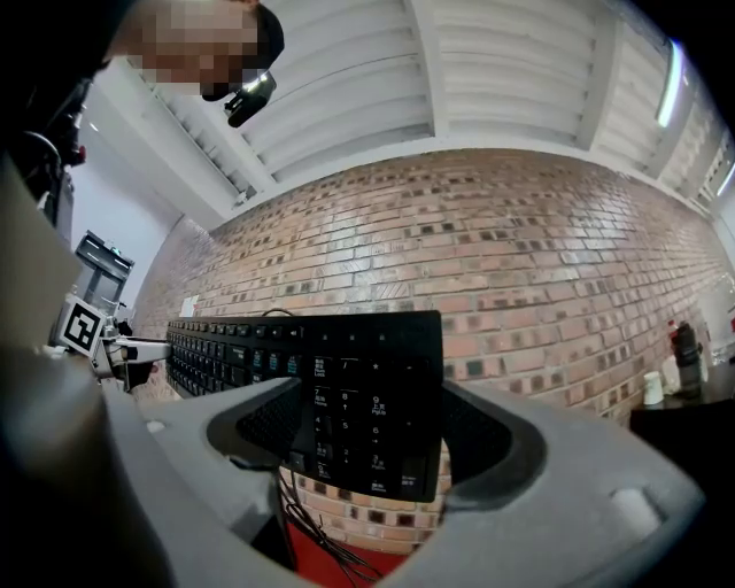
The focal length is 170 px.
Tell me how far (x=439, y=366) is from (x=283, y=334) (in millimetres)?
103

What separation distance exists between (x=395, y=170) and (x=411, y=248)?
589 mm

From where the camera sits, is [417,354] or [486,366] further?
[486,366]

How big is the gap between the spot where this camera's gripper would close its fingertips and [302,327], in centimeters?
4.9

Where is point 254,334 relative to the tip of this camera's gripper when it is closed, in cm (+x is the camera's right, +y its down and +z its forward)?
(-8.2, -2.3, 1.4)

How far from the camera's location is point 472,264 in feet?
1.64

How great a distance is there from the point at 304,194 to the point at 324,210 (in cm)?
31.9

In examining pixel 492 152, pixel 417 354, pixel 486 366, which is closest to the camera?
pixel 417 354

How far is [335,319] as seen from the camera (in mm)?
108

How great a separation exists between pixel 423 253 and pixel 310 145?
1.44 m

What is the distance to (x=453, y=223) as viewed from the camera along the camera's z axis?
0.59m

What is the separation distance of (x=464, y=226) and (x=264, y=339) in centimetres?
68.6

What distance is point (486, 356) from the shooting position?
1.268ft

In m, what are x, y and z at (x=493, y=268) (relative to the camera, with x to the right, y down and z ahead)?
(0.393, -0.090, 0.476)

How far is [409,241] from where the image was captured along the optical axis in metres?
0.60

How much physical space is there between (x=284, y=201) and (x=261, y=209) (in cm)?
24.6

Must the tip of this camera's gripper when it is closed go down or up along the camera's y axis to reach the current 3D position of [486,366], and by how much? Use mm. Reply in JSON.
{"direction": "down", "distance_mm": 127}

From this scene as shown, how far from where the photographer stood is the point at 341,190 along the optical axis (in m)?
0.89

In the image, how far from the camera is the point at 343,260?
0.65m

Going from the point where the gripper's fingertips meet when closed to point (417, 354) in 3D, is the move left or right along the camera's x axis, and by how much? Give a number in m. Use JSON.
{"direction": "right", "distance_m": 0.035}

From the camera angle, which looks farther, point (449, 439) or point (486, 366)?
point (486, 366)

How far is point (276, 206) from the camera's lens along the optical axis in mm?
1059

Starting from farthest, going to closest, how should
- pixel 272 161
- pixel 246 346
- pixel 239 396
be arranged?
pixel 272 161, pixel 246 346, pixel 239 396

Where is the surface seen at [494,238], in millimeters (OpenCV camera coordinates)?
(441, -204, 515)

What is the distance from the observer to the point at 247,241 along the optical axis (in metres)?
0.97

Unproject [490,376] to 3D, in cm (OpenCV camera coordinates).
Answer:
(30.9, 20.1, 36.4)

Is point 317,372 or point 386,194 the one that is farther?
point 386,194
